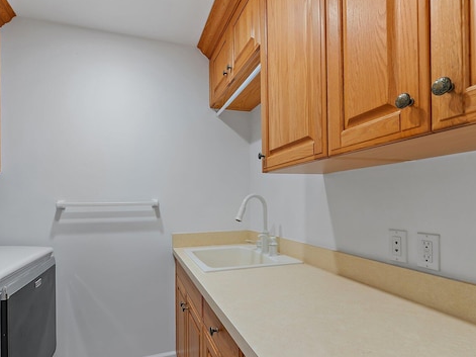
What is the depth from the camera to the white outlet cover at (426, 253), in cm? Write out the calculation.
Edge pixels: (428, 233), (428, 269)
Physical span across the line of sight ≈ 11.8 cm
Span in pixels = 269 - 233 = 36 px
Focal length ≈ 280 px
Depth = focal length × physical span / span in pixels = 280 × 11.8 / 36 = 91.8 cm
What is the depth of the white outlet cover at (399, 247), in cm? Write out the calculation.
Edge pixels: (397, 229), (397, 262)
Physical span across the line of sight ≈ 11.6 cm
Span in pixels = 262 - 229 = 33 px
Depth = focal length × physical span / span in pixels = 280 × 11.6 / 33 = 98.4 cm
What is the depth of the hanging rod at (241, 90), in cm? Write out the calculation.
Edge pixels: (261, 66), (216, 116)
Physical span across the line of sight ≈ 36.5 cm
Span in pixels = √((261 - 216)² + (116 - 66)²) = 67 px
Depth = focal length × physical span / span in pixels = 280 × 36.5 / 67 = 152.5 cm
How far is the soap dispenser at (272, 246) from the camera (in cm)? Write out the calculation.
Edge pixels: (273, 235), (273, 256)
Physical span across the line of sight ≈ 12.2 cm
Span in pixels = 256 - 235 = 21 px
Depth = focal length × physical span / span in pixels = 280 × 12.2 / 21 = 162.7 cm
